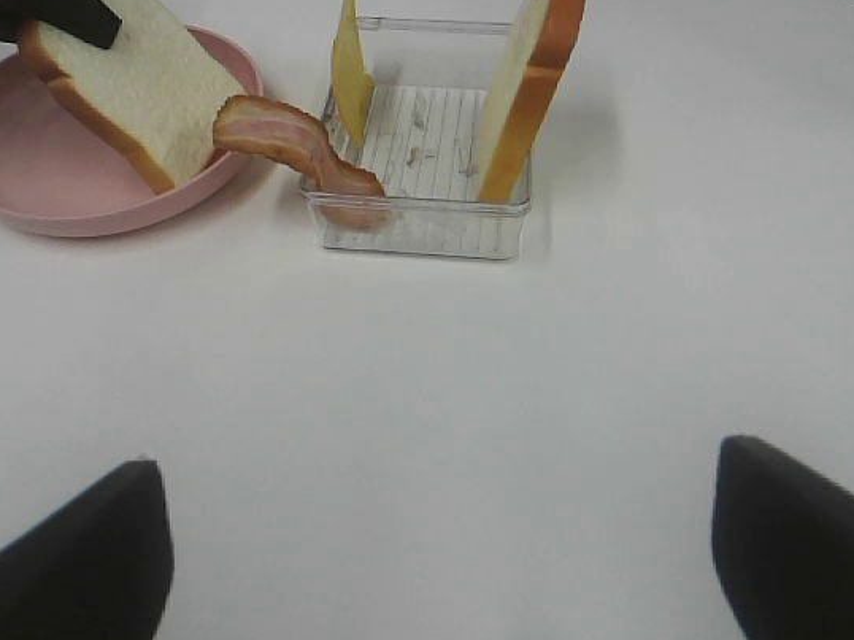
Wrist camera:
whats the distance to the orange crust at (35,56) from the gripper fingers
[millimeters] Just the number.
415
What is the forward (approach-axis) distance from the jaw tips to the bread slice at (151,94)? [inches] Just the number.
16.0
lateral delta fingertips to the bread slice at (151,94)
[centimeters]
left: 16.2
